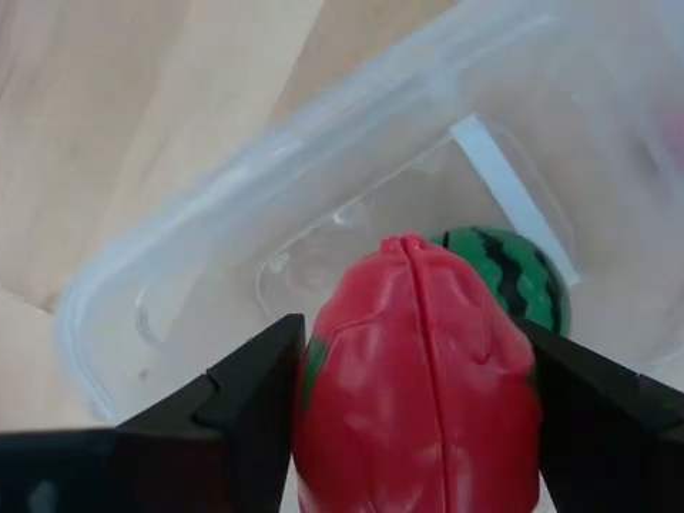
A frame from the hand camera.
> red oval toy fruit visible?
yep
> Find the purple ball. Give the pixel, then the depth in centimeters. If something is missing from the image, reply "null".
null
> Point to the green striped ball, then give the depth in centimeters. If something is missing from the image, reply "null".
(509,271), 14 centimeters
